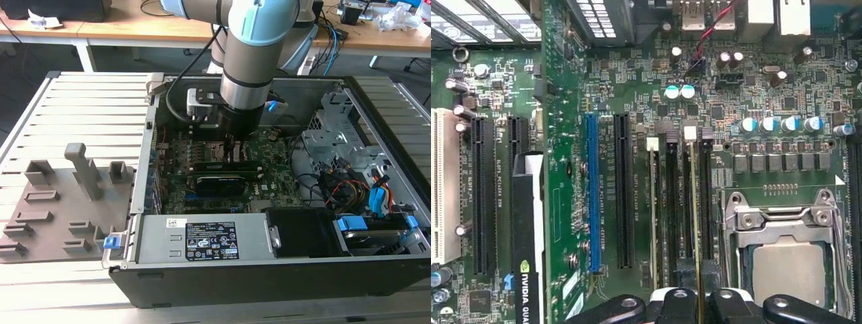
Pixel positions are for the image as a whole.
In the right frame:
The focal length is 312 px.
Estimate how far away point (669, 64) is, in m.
0.19
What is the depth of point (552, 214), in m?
0.12
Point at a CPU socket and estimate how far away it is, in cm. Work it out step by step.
Position in the image: (790, 268)
Edge pixels: (724, 256), (844, 251)
Apparent span = sqrt((844 - 724)^2 + (256 - 251)^2) = 120 px
True span ≈ 7.4 cm
Depth = focal length * true span / apparent span = 312 * 7.4 / 120 = 19.2 cm
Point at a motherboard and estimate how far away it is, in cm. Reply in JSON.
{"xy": [741, 94], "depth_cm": 19.3}
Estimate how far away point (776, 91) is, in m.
0.19
